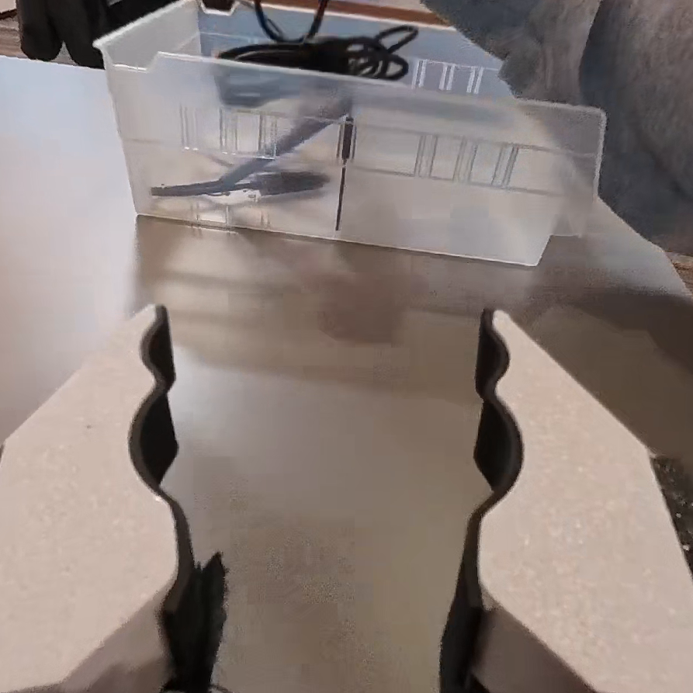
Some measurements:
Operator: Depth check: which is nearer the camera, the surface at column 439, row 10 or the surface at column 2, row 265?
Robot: the surface at column 2, row 265
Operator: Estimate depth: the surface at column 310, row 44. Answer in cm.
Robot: 44.2 cm
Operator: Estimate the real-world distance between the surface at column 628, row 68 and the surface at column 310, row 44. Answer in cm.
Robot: 20.7 cm
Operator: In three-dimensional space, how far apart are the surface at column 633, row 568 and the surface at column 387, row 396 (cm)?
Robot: 21.7 cm
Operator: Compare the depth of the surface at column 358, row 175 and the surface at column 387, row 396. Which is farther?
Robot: the surface at column 358, row 175
